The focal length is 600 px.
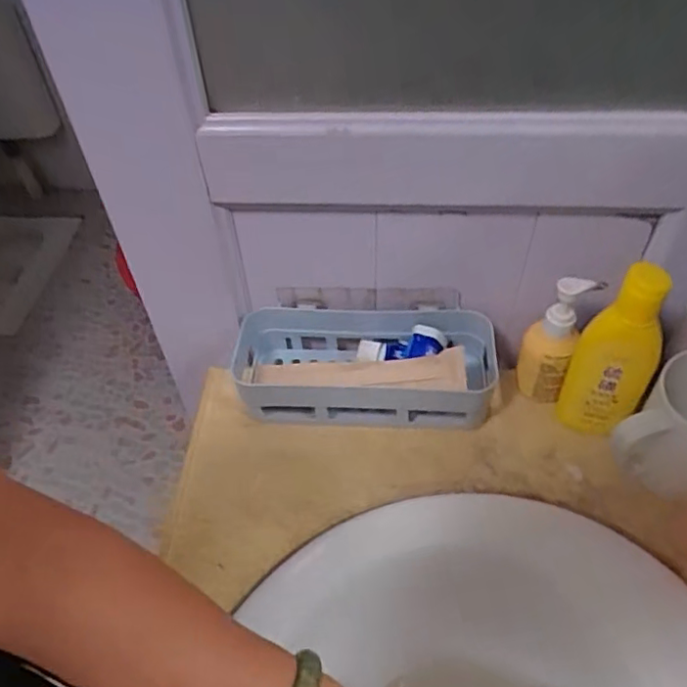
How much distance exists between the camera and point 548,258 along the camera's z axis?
21.57 inches

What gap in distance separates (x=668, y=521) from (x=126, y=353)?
1.23m

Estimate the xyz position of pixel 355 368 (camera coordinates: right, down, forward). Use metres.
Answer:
(0.012, 0.024, 0.577)

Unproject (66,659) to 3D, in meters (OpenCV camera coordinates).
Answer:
(-0.145, 0.165, 0.314)

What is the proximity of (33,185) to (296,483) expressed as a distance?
53.98 inches

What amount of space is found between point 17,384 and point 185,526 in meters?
1.14

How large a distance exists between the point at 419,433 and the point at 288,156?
0.933 ft

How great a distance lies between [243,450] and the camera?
22.73 inches

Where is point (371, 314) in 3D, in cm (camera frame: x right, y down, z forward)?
(2.8, -2.9, 60.3)

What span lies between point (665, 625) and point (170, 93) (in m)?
0.54

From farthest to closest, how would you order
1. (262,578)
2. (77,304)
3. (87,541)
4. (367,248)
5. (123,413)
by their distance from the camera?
(77,304), (123,413), (367,248), (262,578), (87,541)

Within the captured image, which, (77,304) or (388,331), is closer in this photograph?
(388,331)

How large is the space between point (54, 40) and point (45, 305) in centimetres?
111.0

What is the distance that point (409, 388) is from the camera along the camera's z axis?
0.55 m

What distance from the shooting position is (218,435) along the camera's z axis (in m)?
0.59

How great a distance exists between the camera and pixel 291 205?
505 mm

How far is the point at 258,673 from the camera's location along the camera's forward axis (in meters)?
0.34

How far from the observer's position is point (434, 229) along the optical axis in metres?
0.53

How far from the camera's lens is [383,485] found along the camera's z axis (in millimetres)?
543

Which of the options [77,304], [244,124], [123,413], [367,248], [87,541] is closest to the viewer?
[87,541]

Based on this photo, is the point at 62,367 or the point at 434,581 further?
the point at 62,367

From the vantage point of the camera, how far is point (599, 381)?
517 mm

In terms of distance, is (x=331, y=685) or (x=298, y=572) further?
(x=298, y=572)
